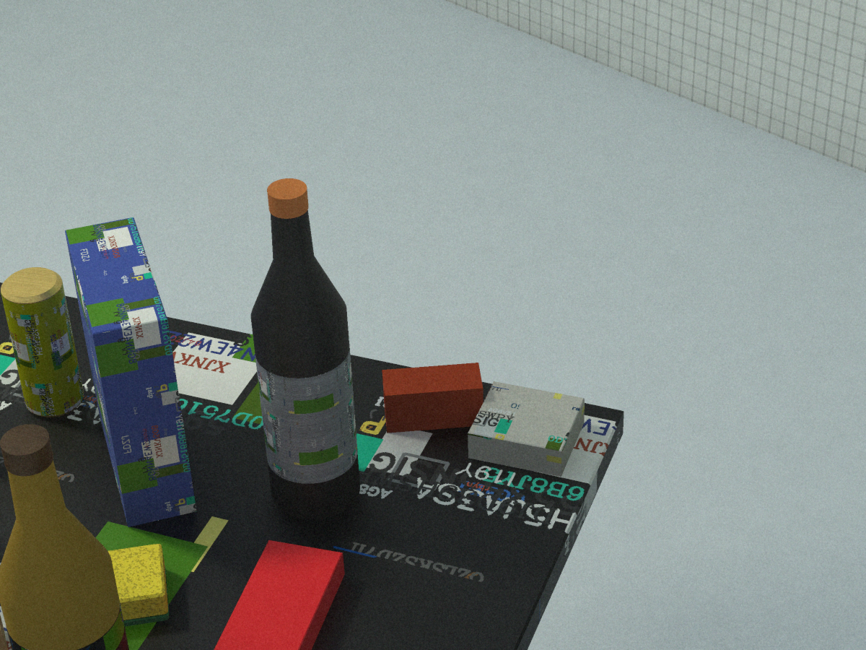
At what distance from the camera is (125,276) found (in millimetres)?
1396

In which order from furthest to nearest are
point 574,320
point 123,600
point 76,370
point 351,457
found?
1. point 574,320
2. point 76,370
3. point 351,457
4. point 123,600

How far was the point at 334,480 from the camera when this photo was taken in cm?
143.8

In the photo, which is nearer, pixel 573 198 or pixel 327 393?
pixel 327 393

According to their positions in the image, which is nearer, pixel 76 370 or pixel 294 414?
pixel 294 414

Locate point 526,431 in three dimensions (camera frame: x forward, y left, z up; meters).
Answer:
(1.493, -0.080, -0.091)

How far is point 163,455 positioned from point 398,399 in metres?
0.218

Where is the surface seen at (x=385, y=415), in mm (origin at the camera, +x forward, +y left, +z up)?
(1564, 43, -81)

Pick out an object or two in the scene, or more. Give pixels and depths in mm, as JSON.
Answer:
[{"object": "block", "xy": [431, 397], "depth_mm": 1524}]

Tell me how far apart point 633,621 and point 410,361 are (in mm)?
733

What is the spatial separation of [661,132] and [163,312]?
253.0 centimetres

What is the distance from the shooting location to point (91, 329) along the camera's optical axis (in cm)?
134.1

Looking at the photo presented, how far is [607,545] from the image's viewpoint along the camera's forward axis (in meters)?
2.733

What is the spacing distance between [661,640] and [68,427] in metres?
1.260

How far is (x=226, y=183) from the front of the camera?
364.3 centimetres

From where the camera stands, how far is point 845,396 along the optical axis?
301.2 centimetres

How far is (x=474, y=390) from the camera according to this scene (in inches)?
59.99

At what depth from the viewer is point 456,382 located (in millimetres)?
1531
